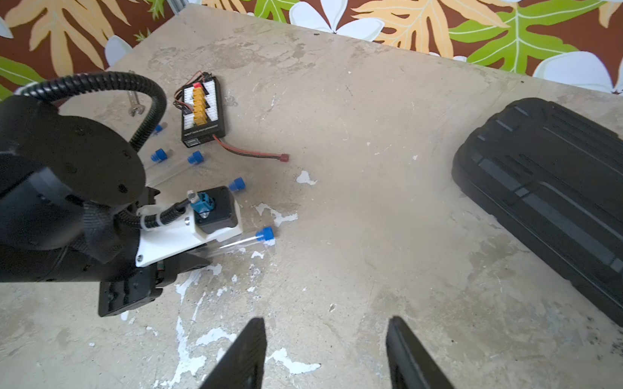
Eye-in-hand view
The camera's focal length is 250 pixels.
the surface at (254, 82) distance from lens = 0.494 m
range to the surface at (67, 156) = 0.140 m
depth of the surface at (286, 385) = 0.264 m
farther from camera (the surface at (462, 29) vs the surface at (339, 317)) = The surface at (462, 29)
